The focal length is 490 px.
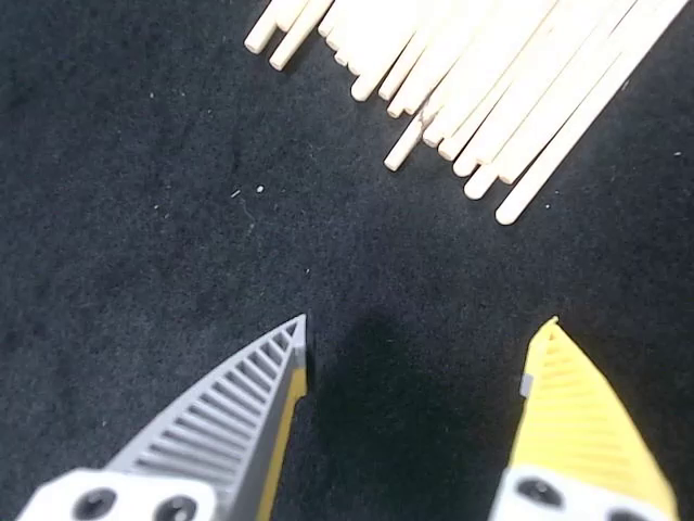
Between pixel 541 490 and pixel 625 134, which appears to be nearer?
pixel 541 490

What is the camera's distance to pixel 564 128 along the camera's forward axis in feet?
0.467

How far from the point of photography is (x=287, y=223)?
0.151 m

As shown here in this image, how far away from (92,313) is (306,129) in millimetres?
88

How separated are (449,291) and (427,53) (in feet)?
0.235

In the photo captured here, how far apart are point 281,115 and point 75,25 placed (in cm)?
8.2

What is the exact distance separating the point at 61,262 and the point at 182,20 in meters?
0.089

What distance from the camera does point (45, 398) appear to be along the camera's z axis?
151 millimetres

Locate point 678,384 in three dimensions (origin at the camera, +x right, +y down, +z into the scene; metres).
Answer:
(0.092, 0.035, 0.133)

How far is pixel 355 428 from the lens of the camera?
0.140 metres

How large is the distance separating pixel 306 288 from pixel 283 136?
49 millimetres

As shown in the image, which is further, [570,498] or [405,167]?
[405,167]

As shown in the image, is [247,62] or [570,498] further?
[247,62]

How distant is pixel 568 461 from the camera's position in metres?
0.087

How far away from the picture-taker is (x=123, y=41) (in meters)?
0.168

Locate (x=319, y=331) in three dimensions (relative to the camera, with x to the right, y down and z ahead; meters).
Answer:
(-0.005, 0.023, 0.145)

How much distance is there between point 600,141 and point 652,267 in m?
0.039

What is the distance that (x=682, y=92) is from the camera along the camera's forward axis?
14.4cm

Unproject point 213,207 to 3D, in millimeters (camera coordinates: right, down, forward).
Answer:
(-38, -15, 155)

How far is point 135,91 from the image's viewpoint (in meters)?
0.164

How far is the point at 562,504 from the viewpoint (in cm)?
7.3
